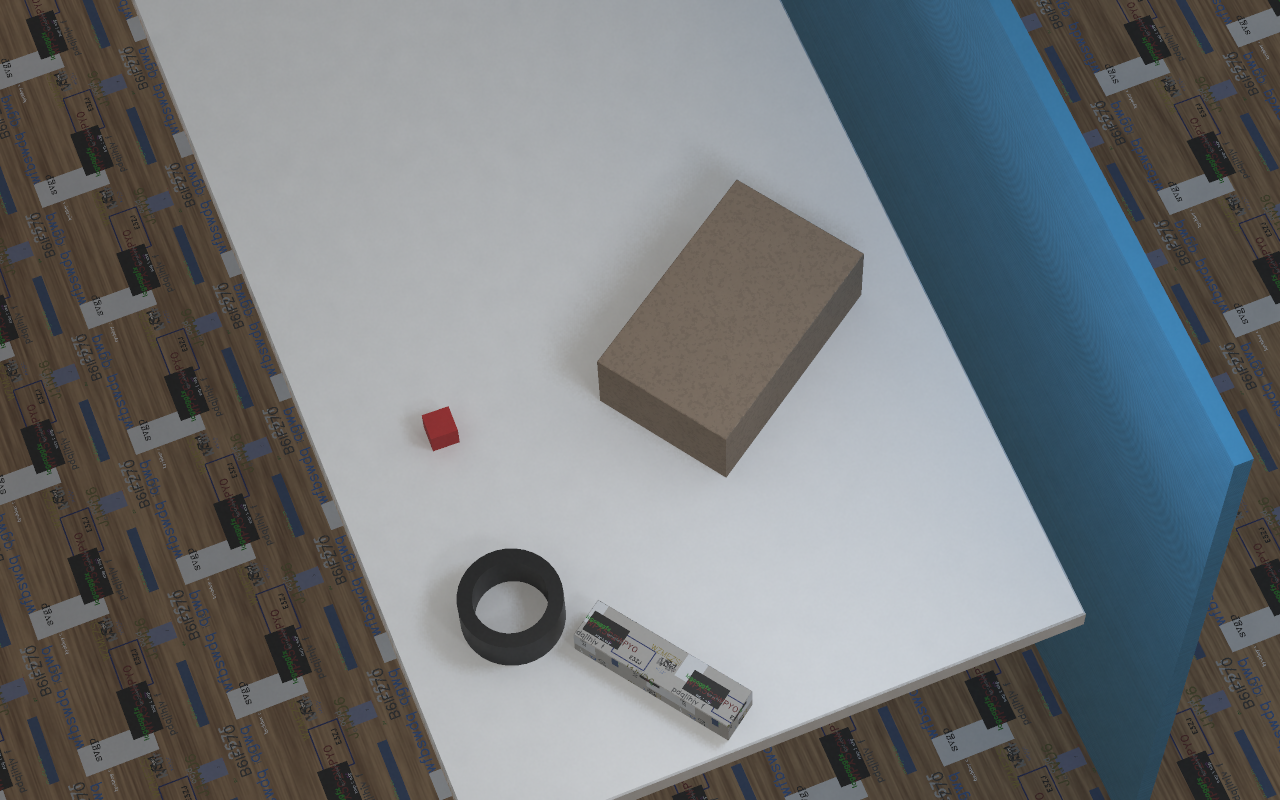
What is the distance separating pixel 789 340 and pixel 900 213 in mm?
687

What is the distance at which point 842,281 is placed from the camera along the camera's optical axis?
3682 millimetres

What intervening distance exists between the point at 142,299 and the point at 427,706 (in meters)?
1.25

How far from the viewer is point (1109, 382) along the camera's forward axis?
145.48 inches

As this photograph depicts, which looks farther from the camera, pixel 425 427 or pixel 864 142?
pixel 864 142

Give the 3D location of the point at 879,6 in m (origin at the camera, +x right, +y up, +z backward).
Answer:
(0.267, 0.439, -4.044)

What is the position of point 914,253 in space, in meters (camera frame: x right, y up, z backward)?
(0.326, 0.174, -4.308)

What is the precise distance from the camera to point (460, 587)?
3.59 metres

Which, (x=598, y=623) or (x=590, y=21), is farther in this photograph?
(x=590, y=21)

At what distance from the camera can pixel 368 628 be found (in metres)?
4.47

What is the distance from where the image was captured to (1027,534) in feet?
12.00

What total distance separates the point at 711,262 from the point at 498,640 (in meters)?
0.45

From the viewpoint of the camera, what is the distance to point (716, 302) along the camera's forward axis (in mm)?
3675

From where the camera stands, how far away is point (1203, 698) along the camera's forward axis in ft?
14.45

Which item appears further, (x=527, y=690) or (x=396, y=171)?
(x=396, y=171)

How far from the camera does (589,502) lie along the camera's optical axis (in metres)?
3.68

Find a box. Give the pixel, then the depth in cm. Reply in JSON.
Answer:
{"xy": [663, 670], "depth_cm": 356.1}

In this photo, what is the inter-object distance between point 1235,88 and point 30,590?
5.556 feet
